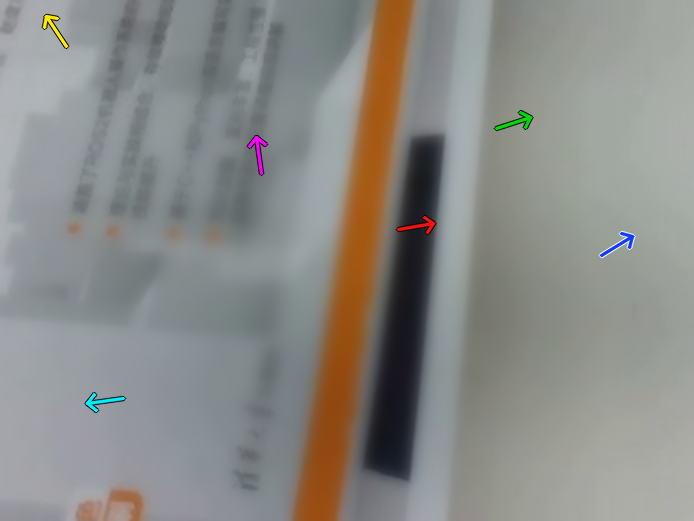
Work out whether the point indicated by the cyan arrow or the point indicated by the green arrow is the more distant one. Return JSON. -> {"result": "point indicated by the green arrow"}
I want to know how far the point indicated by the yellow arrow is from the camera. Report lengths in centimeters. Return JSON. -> {"result_cm": 30.2}
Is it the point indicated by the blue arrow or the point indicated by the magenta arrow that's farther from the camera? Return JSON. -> {"result": "point indicated by the blue arrow"}
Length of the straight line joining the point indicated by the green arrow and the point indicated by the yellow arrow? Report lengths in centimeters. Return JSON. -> {"result_cm": 13.9}
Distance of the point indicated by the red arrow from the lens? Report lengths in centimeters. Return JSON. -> {"result_cm": 27.9}
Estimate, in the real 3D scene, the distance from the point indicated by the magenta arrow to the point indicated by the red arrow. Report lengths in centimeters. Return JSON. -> {"result_cm": 4.2}
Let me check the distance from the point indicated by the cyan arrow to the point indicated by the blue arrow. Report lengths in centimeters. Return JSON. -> {"result_cm": 16.0}
